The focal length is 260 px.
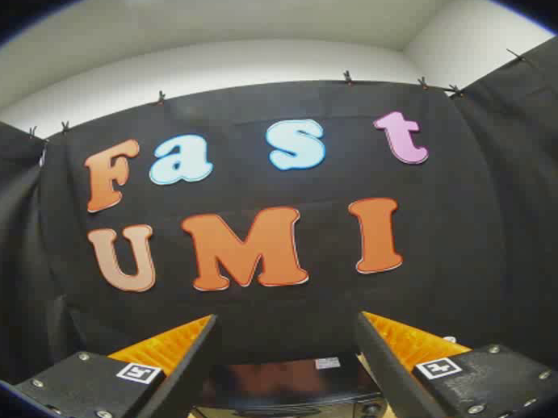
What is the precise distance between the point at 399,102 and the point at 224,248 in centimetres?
96.2

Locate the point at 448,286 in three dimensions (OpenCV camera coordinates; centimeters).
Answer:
(66.2, 33.7, 83.5)

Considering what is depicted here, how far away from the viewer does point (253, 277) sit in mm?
860

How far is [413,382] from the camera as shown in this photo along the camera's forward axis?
6.4cm

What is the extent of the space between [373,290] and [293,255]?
320 mm

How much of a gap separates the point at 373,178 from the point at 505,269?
801 millimetres

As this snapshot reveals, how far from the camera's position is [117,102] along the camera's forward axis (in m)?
1.395

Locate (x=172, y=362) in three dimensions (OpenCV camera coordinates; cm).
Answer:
(-4.7, 7.4, 8.8)

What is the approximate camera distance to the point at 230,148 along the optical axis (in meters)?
0.923

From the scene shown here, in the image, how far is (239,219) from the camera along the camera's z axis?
887 mm

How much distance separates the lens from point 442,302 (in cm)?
82.7

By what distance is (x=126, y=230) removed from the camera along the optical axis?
88.8 cm

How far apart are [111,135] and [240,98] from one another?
23.23 inches

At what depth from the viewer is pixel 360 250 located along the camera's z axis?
86.5 centimetres

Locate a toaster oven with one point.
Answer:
[288, 399]
